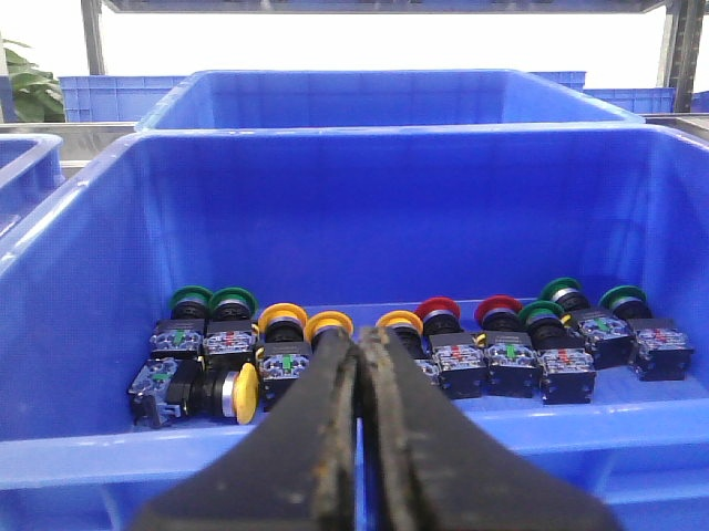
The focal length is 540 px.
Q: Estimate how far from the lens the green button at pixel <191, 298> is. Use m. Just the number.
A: 0.435
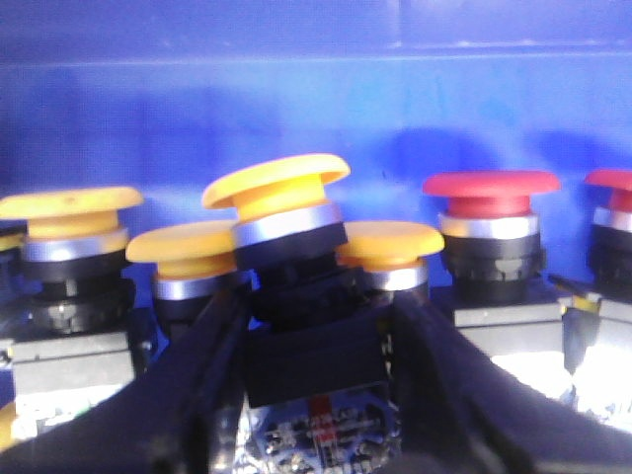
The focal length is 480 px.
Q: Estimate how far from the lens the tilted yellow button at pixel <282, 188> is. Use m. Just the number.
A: 0.115
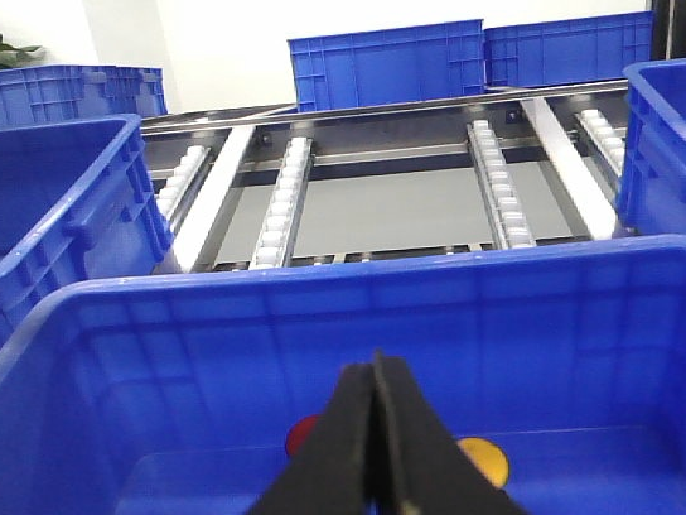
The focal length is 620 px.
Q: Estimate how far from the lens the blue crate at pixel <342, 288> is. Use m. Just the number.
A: 0.403
